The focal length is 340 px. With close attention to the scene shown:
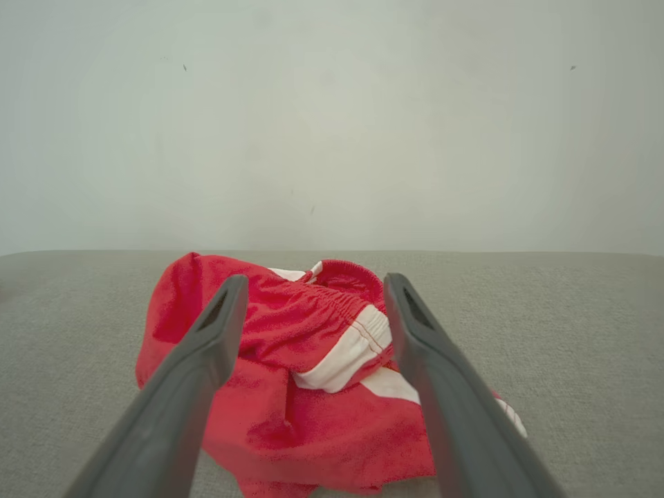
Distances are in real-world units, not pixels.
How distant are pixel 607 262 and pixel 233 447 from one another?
0.437 m

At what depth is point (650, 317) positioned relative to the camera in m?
0.278

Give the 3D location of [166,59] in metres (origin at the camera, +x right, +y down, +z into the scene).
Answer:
(-0.268, -0.307, 0.562)

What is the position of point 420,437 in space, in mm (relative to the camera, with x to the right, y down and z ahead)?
(44, 93, 161)

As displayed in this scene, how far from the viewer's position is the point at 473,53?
0.492 meters

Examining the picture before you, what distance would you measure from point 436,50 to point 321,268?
0.387m

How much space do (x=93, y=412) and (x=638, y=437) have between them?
1.123ft

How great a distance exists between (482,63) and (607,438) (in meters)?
0.485

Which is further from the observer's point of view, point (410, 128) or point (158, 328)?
point (410, 128)

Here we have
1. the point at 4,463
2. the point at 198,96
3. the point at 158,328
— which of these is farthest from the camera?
the point at 198,96

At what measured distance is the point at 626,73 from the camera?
1.530 feet

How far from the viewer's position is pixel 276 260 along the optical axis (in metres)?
0.424

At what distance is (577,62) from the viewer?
473 millimetres

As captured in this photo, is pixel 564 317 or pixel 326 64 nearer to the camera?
pixel 564 317

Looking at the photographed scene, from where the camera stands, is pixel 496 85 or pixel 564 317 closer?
pixel 564 317

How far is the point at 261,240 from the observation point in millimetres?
658

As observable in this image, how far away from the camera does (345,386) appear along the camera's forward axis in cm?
17.0

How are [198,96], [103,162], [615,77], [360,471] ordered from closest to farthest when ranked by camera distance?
[360,471]
[615,77]
[198,96]
[103,162]

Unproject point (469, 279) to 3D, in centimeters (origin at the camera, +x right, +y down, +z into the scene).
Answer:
(14.2, 3.1, 35.1)

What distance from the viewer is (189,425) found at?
66mm

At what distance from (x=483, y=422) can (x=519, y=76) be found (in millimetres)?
561

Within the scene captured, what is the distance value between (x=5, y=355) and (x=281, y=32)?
524 millimetres

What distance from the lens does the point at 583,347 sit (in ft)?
0.814
